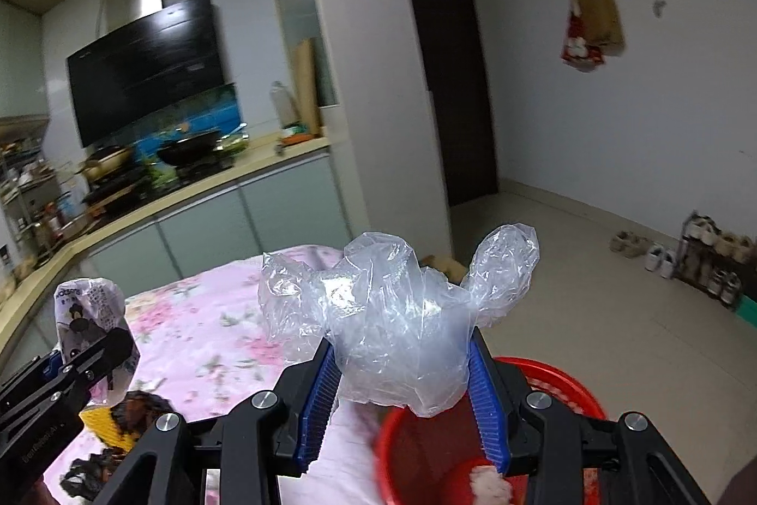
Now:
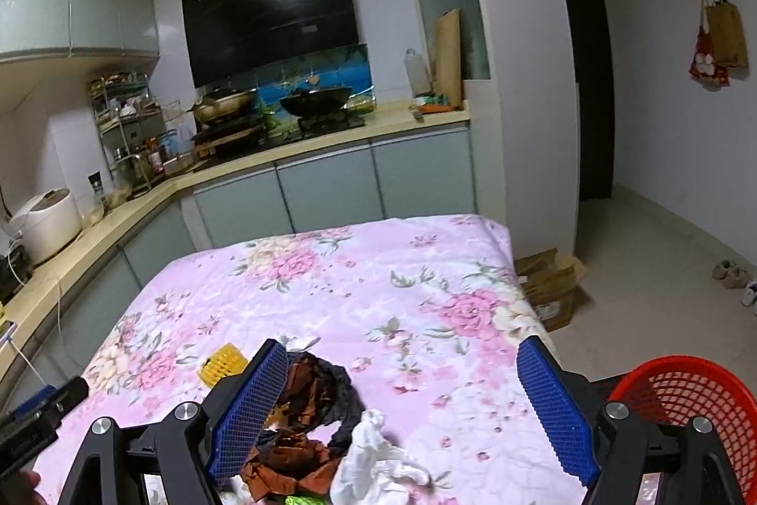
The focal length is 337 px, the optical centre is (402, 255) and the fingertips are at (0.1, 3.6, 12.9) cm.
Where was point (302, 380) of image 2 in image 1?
[138, 413]
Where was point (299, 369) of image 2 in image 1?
[133, 404]
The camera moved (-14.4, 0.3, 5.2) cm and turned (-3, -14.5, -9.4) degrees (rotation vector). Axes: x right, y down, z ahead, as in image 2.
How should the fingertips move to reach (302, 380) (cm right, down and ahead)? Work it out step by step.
Same point in image 1: (138, 413)
Lens distortion: too large to triangulate
Depth ≈ 26.0 cm
Right of the camera ≈ -8.4 cm
Down from the camera ≈ 10.5 cm
From the fingertips = (right, down, depth) − fingertips = (-8.4, 10.5, 26.0) − (0.1, 3.6, 12.9) = (-8.5, 6.9, 13.1) cm
Between the fingers? no
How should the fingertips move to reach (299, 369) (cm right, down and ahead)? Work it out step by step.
Same point in image 1: (133, 404)
Lens distortion: too large to triangulate
Depth ≈ 25.8 cm
Right of the camera ≈ -8.6 cm
Down from the camera ≈ 9.4 cm
From the fingertips = (right, down, depth) − fingertips = (-8.6, 9.4, 25.8) − (0.1, 3.6, 12.9) = (-8.7, 5.8, 12.9) cm
Between the fingers? no
